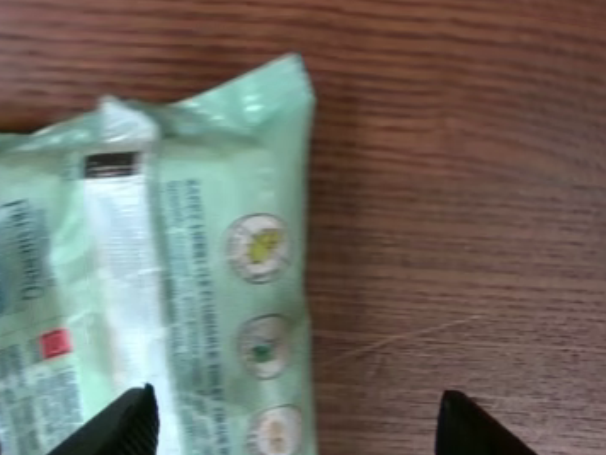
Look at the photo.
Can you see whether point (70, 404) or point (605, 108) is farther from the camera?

point (605, 108)

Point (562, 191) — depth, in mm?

~135 mm

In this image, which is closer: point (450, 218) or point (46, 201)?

point (46, 201)

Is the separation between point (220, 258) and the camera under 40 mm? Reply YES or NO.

NO

